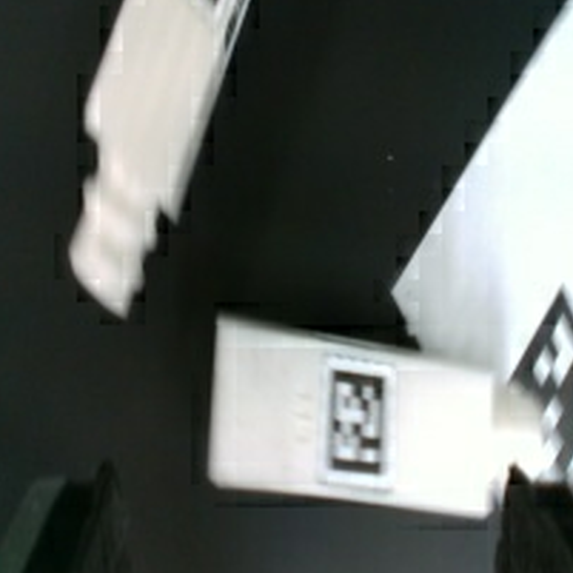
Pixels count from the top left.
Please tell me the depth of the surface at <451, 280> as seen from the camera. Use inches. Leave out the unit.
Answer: 7.7
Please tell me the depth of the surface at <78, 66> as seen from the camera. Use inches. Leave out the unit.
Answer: 6.9
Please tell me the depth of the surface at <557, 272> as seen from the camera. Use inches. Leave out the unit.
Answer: 7.9
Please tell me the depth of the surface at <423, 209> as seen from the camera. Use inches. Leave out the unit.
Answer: 7.6
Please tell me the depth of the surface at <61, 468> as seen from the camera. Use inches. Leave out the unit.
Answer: 6.9
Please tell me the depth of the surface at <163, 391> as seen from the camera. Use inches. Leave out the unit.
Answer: 7.1
